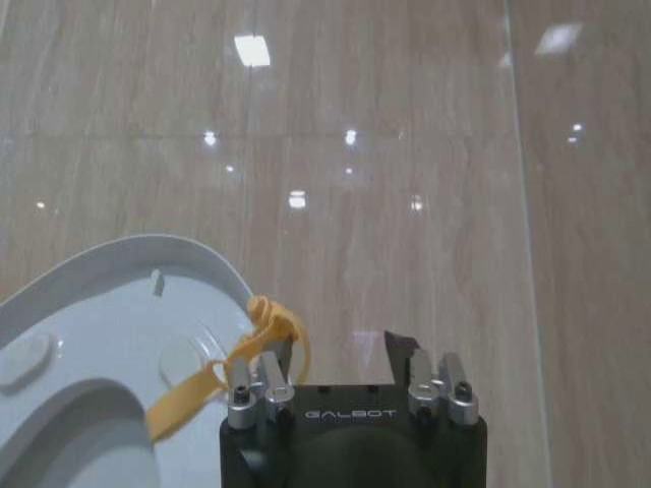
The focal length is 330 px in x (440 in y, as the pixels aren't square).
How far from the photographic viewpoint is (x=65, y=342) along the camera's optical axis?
0.27 meters

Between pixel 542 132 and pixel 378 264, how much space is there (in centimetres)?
29.4

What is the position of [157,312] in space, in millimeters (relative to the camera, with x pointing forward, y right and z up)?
(287, -152, -42)

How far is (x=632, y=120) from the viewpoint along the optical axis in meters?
0.33

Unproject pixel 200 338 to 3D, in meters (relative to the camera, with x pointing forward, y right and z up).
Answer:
(0.267, -0.105, -0.054)

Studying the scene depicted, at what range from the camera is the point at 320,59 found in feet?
2.09

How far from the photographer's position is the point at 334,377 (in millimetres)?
518

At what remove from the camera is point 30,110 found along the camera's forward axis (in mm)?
647

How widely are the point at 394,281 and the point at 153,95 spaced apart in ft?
1.76

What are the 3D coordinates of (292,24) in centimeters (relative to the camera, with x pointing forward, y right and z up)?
(65.5, -7.4, 33.9)

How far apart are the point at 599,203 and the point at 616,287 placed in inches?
3.02

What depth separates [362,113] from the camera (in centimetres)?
61.2

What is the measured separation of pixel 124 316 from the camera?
28.4cm

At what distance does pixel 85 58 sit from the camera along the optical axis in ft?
2.18

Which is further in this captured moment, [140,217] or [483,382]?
[140,217]

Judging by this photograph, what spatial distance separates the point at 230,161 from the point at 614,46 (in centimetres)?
56.0

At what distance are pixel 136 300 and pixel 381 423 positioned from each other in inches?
10.43

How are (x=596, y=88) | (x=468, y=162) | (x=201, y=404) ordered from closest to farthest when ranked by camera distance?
(x=201, y=404) → (x=596, y=88) → (x=468, y=162)

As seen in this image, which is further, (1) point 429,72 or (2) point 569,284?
(1) point 429,72

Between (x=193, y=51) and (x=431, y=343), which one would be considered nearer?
(x=431, y=343)

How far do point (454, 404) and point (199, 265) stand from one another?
26.6cm

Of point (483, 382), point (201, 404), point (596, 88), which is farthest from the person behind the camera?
point (483, 382)

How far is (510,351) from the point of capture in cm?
50.3
